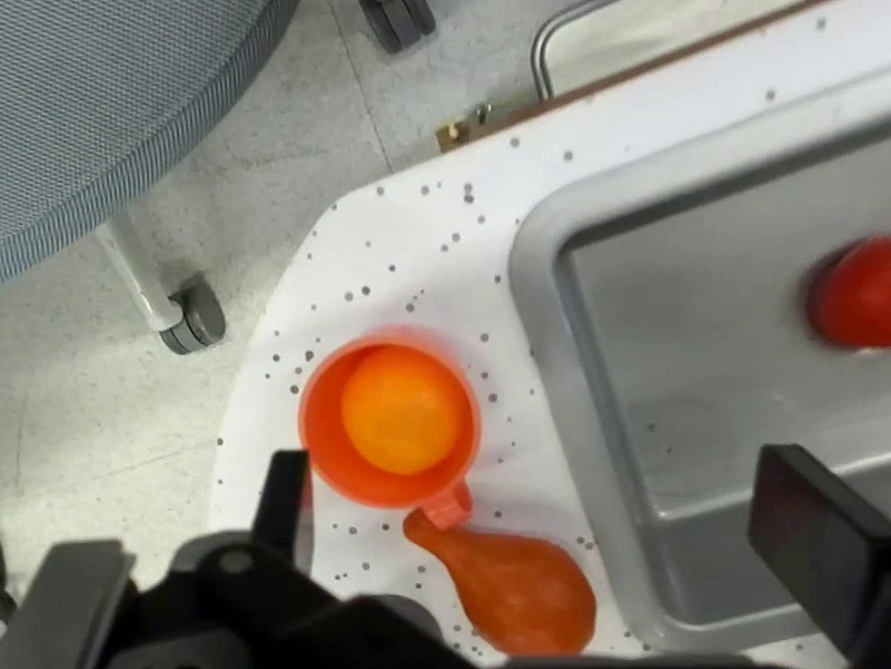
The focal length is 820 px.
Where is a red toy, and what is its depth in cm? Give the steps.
Location: (889, 289)
Opposite edges: (882, 233), (882, 348)
Span in the image = 348 - 233 = 115 px
Real span ≈ 4.2 cm
Distance = focal length · real span / span in the image = 820 · 4.2 / 115 = 29.9 cm
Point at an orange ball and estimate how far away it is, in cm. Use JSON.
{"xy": [405, 410], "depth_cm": 25.9}
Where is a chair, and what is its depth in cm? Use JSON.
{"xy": [55, 117], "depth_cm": 38.1}
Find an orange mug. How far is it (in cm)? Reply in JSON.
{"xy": [324, 434], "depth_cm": 26.9}
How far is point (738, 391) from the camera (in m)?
0.33
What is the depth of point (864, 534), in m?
0.13
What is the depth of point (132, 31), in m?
0.37
